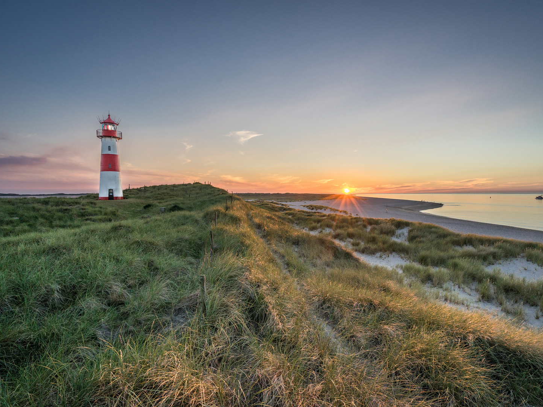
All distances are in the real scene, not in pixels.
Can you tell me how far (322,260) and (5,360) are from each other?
8691 mm

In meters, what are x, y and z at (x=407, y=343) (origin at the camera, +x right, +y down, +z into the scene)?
(2.00, 2.05, 3.05)

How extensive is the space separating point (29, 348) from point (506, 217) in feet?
131

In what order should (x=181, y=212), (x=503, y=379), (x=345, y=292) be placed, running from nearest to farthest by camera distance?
(x=503, y=379)
(x=345, y=292)
(x=181, y=212)

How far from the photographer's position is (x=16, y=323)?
2978 mm

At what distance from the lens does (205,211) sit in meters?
13.6

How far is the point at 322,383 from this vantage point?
7.90ft

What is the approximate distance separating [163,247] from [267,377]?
5.19 metres

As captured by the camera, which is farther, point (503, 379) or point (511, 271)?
point (511, 271)

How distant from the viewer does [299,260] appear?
856 centimetres

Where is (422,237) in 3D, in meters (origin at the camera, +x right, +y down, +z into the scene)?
(9.83, 2.28, 13.48)

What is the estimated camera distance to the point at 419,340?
311 cm

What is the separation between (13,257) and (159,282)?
293cm

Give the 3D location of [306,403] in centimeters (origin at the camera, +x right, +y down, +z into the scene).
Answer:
(36, 200, 214)

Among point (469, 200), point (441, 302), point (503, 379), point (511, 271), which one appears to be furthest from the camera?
point (469, 200)

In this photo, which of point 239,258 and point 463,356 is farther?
point 239,258

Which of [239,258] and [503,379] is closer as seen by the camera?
[503,379]

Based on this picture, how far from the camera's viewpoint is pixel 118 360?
2.38m

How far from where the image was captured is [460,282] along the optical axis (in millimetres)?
7501

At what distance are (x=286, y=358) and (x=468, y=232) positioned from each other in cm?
2121

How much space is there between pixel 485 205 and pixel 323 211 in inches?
1461

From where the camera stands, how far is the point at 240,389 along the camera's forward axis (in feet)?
7.35

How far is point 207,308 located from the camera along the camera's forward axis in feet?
11.1
